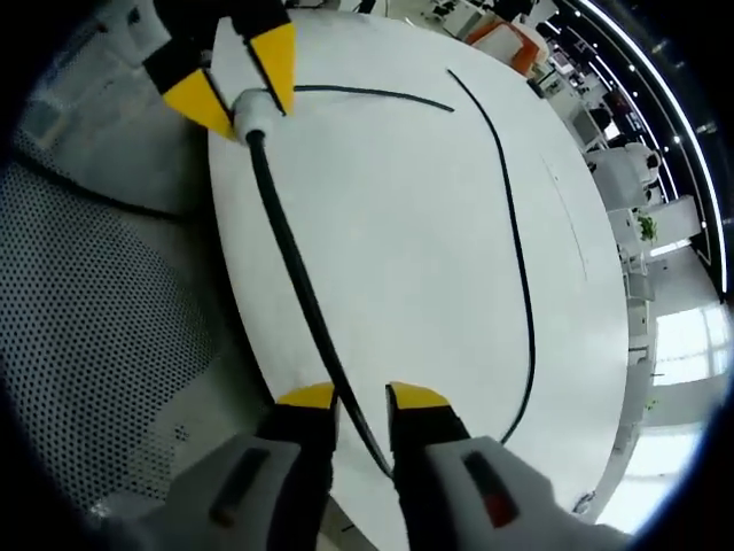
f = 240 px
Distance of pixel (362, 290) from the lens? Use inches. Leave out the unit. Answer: 7.3
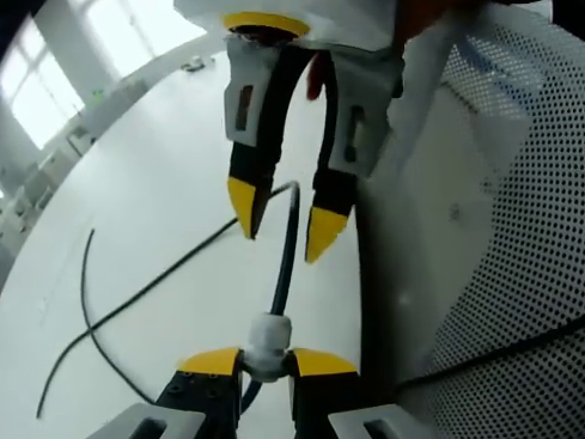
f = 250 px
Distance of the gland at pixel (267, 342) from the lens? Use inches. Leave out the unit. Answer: 4.2
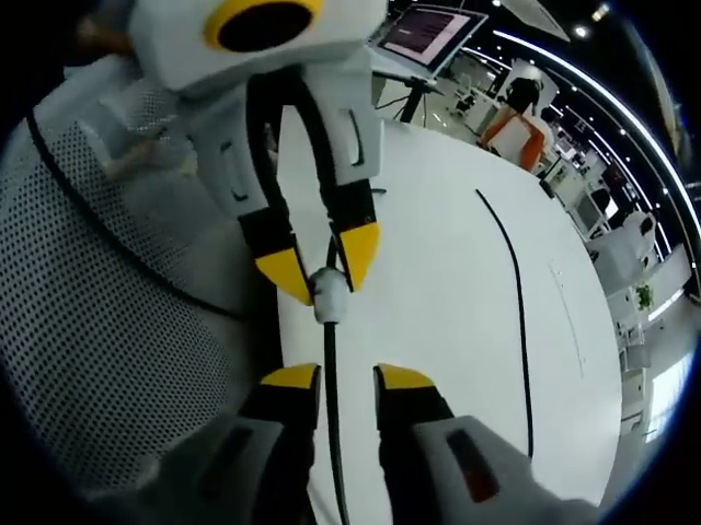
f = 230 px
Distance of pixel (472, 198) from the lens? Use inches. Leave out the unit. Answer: 16.0
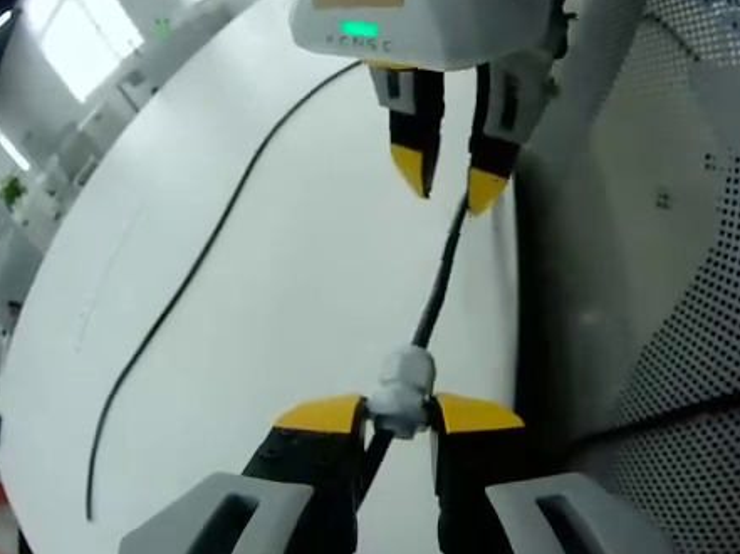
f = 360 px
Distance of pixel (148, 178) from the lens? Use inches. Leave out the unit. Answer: 21.9
